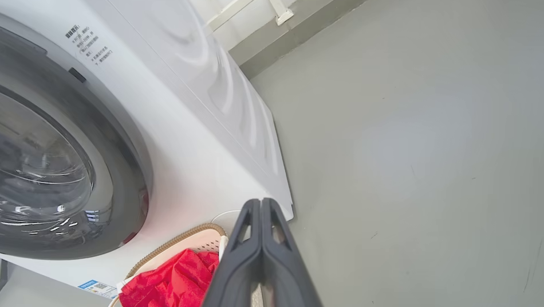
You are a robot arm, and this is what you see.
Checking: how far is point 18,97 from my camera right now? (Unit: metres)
0.302
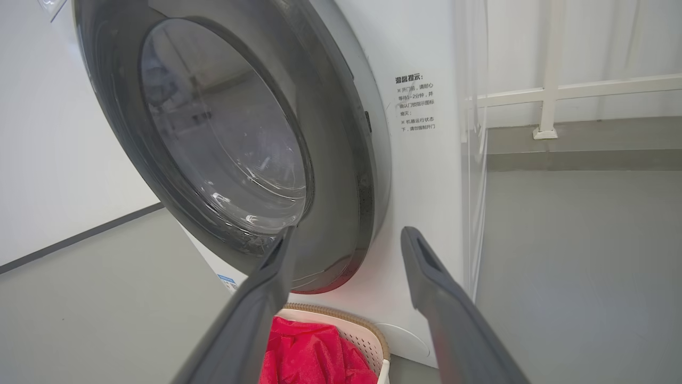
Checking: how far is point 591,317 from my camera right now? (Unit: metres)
0.433
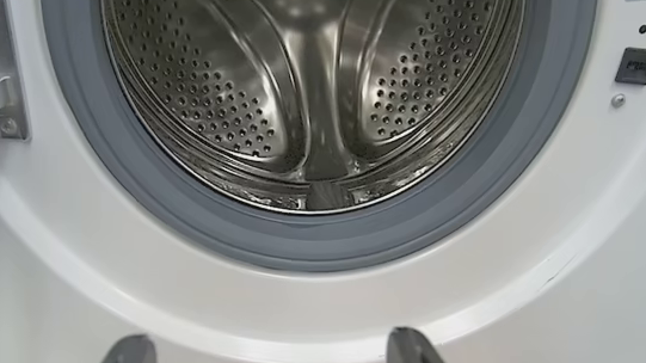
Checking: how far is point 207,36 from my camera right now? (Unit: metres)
0.618
